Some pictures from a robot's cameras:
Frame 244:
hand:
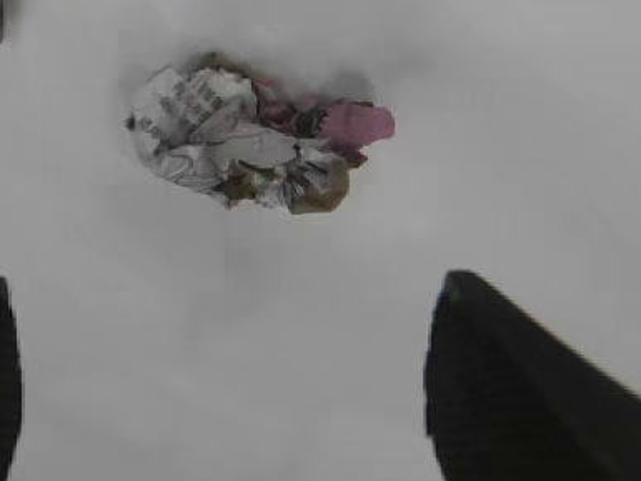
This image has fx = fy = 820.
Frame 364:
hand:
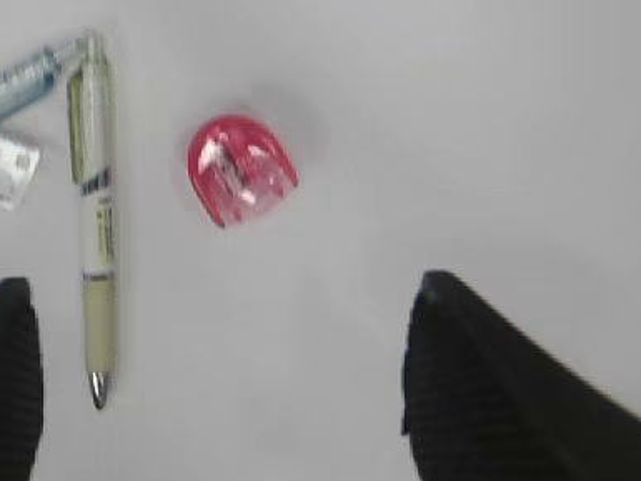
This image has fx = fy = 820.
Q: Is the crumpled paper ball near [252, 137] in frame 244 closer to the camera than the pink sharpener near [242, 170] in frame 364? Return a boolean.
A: True
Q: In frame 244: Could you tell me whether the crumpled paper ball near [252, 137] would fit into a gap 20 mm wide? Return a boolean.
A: False
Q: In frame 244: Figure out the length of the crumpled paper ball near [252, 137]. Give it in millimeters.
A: Roughly 58 mm
